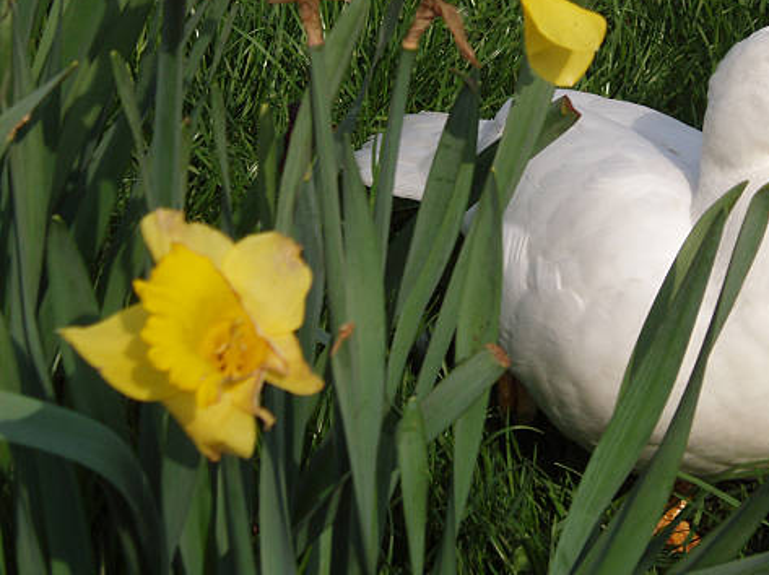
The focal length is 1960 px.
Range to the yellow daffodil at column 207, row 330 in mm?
634 mm

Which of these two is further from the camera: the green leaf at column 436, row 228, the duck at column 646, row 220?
the duck

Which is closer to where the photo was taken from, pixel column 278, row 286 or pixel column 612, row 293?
pixel column 278, row 286

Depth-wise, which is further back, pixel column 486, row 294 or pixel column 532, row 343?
pixel column 532, row 343

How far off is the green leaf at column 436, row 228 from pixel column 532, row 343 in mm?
298 mm

